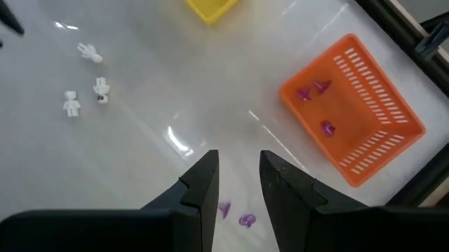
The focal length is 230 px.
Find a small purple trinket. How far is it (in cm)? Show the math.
Pixel: (327, 128)
Edge pixels: (321, 122), (333, 134)
Size in pixels = √((333 - 321)² + (134 - 122)²) = 17 px
Actual size ≈ 2.5 cm
Depth = focal length × actual size / size in pixels = 230 × 2.5 / 17 = 33.8 cm
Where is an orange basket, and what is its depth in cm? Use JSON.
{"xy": [360, 105], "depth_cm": 32.2}
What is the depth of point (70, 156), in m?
0.32
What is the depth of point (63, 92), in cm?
31.5
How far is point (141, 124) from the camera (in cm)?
31.9
